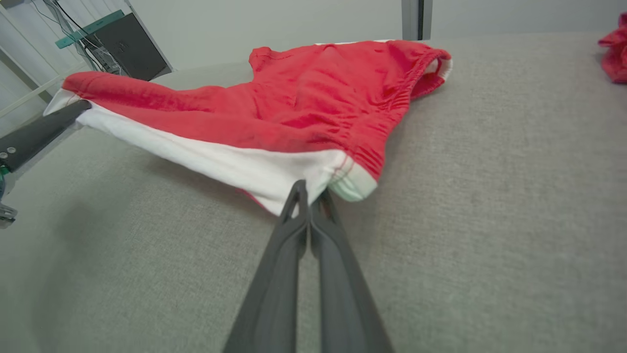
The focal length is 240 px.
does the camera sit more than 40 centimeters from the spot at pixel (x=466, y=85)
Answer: no
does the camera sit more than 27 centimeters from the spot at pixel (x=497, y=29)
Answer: yes
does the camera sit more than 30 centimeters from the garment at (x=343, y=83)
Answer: no
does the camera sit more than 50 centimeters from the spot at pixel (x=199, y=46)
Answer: yes
